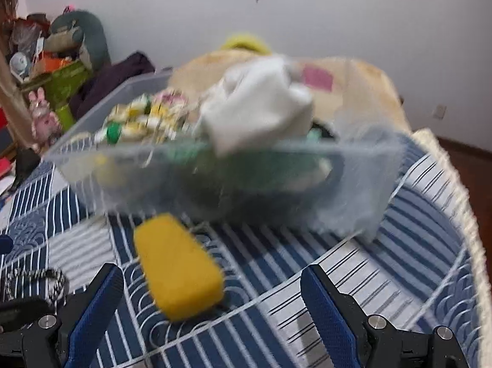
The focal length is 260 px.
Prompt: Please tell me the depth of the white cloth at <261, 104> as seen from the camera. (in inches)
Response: 4.7

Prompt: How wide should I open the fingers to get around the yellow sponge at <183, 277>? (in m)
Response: 0.036

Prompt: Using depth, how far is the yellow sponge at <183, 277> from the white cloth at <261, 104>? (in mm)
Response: 95

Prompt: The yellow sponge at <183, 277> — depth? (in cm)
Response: 13.3

